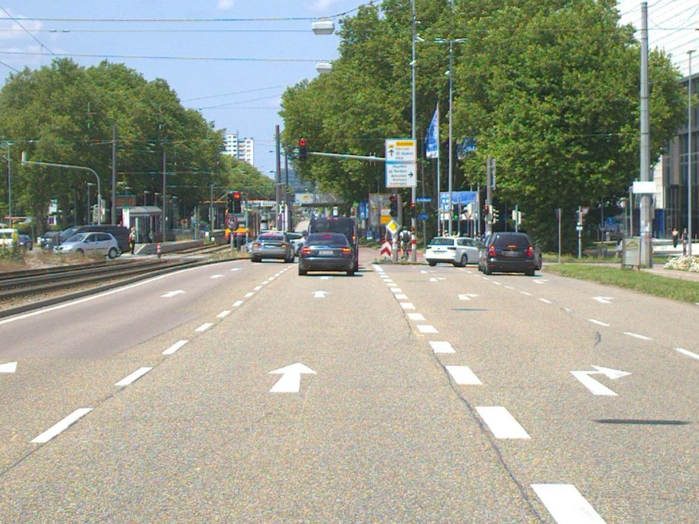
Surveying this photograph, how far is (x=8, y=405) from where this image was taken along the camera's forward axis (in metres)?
19.5

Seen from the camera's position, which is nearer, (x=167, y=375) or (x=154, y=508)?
(x=154, y=508)

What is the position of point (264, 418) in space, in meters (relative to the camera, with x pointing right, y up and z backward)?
(-0.66, -1.21, -18.06)

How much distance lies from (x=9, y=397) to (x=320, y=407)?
2840mm

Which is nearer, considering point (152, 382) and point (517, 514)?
point (517, 514)

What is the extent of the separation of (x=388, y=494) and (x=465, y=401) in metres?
6.95

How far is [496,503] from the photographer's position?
1271cm

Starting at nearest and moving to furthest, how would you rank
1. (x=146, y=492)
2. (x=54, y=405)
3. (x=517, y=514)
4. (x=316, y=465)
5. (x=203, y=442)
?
1. (x=517, y=514)
2. (x=146, y=492)
3. (x=316, y=465)
4. (x=203, y=442)
5. (x=54, y=405)

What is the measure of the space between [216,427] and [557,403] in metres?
3.58

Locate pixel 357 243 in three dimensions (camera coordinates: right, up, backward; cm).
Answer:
(27, 58, -7629)

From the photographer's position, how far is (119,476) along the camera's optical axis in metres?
14.1

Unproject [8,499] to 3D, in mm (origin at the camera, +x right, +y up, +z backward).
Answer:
(-1853, -1286, -12713)

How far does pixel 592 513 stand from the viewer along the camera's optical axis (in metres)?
12.2

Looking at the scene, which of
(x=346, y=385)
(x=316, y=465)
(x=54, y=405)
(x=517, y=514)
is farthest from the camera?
(x=346, y=385)

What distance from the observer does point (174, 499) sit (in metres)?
12.8

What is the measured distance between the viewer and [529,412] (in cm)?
1889

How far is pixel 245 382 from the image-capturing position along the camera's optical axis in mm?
22456

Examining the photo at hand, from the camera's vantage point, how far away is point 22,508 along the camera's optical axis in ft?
40.7

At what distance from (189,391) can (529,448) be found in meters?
5.98

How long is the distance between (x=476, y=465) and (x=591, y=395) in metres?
6.17

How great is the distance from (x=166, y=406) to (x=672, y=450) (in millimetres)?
5380

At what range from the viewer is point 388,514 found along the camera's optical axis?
12150mm

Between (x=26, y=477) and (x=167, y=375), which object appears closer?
(x=26, y=477)
